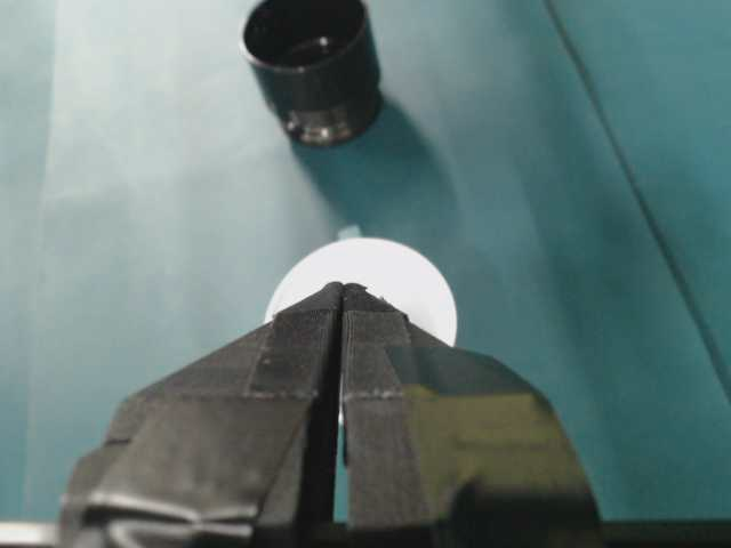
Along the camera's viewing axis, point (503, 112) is 0.419 m out.
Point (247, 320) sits 0.383 m from the camera.
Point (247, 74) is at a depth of 0.474 m.
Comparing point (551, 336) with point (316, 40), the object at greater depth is point (316, 40).
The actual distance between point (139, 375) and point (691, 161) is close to 0.316 m.
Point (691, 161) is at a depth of 0.381 m.
